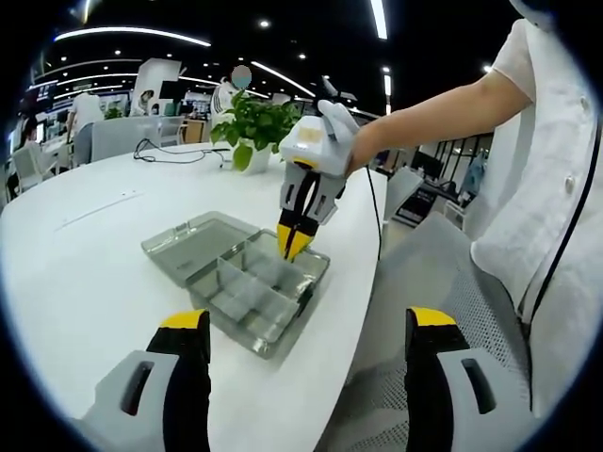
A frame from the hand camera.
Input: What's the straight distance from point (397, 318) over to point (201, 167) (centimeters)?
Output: 76.5
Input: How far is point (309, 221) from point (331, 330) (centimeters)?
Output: 14.3
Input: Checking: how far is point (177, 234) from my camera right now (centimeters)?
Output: 26.8
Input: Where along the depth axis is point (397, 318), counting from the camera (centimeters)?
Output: 23.8
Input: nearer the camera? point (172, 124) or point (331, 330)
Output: point (331, 330)
